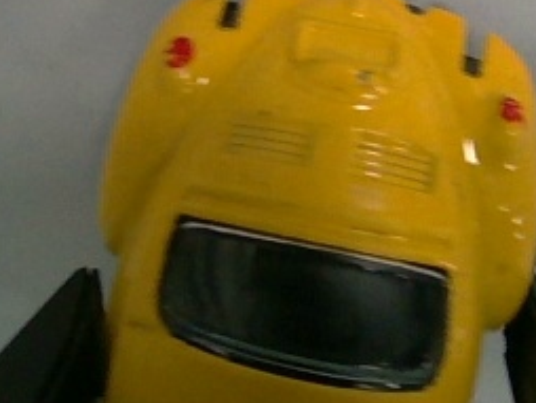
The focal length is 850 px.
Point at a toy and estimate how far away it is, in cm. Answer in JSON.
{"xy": [323, 184], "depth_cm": 7.7}
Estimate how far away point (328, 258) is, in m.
0.076
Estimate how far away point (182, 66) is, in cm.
8.6
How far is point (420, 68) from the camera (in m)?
0.081
